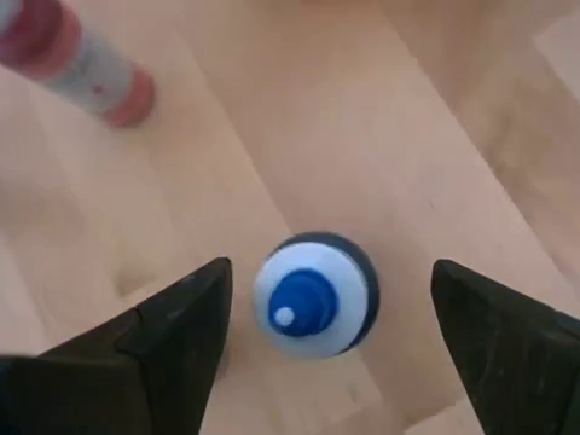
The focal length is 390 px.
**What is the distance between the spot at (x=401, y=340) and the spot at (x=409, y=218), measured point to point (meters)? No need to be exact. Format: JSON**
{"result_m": 0.05}

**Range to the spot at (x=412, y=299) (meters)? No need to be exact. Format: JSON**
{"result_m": 0.17}

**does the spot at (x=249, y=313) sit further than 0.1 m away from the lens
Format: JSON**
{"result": true}

